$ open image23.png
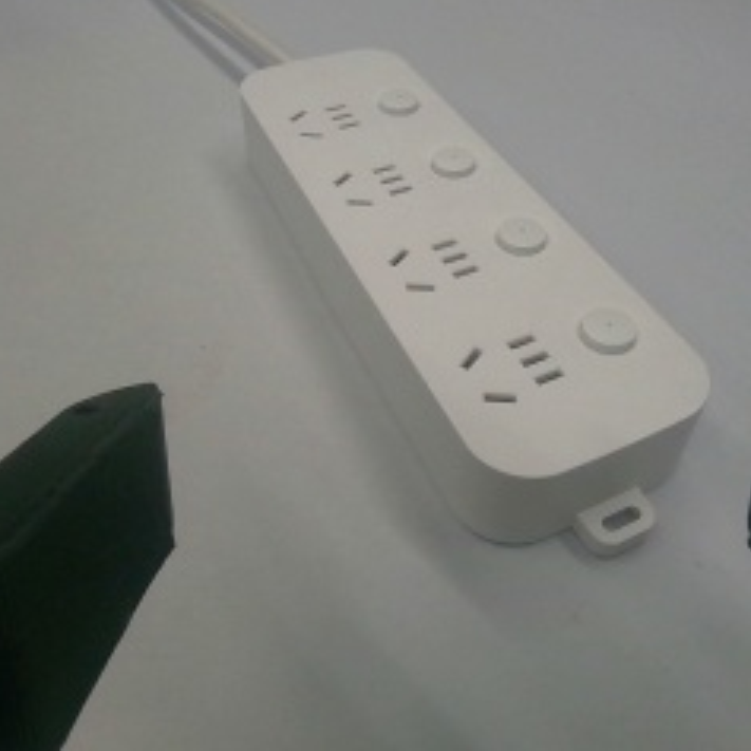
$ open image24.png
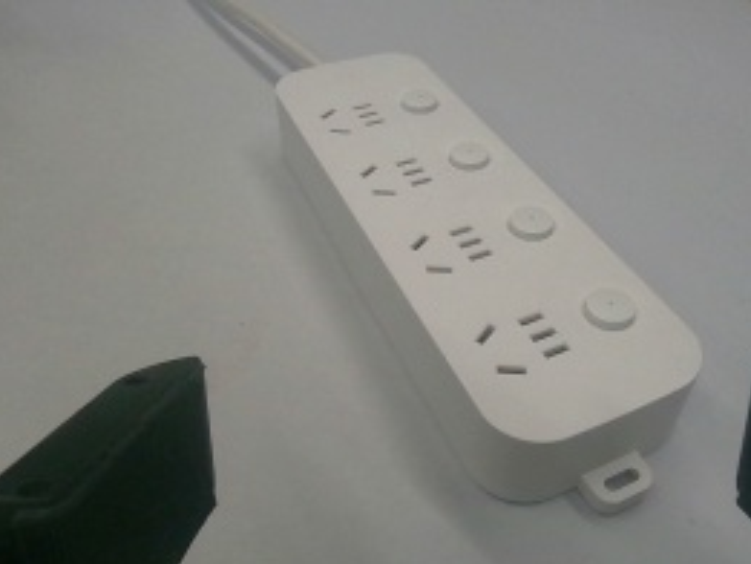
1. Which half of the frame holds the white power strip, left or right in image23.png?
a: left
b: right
b
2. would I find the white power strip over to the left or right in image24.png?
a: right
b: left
a
